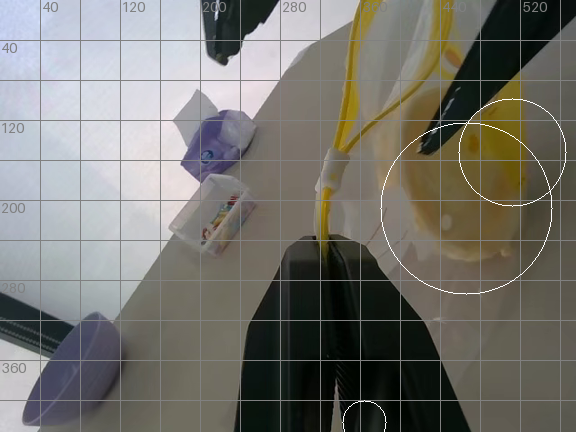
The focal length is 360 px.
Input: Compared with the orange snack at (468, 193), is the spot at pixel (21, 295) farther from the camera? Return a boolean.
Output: True
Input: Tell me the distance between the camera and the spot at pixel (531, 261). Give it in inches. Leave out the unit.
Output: 7
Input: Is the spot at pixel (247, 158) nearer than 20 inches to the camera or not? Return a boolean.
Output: False
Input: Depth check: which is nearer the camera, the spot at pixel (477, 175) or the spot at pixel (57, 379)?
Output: spot at pixel (477, 175)
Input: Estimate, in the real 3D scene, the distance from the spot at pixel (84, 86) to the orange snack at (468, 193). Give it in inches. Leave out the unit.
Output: 31
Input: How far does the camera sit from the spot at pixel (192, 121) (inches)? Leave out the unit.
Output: 26
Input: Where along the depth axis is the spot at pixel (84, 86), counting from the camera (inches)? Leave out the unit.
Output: 28
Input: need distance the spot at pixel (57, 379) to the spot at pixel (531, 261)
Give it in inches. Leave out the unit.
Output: 22
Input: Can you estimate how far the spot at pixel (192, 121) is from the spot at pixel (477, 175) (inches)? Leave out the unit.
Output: 22
